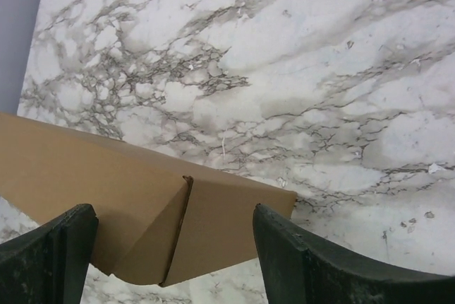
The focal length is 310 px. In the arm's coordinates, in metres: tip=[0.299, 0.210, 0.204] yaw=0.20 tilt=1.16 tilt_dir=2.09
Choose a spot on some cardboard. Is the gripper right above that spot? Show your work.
Cardboard: pixel (173, 206)
Going straight down, the gripper lands at: (181, 211)
Gap right in the image ≈ -0.002 m
Gap up in the image ≈ 0.002 m
Image right, in the arm's axes = (cos(yaw), sin(yaw)) = (cos(0.20), sin(0.20)) = (0.980, 0.199)
Image up, in the arm's axes = (-sin(yaw), cos(yaw)) = (-0.199, 0.980)
Move = gap right × image right + gap up × image up = -0.002 × (0.980, 0.199) + 0.002 × (-0.199, 0.980) = (-0.002, 0.002) m
Target = tip + move = (0.299, 0.210) + (-0.002, 0.002) = (0.297, 0.212) m
Length of the move = √((-0.002)² + 0.002²) = 0.003 m
Lined up (within 0.02 m)? 0.003 < 0.02, so yes
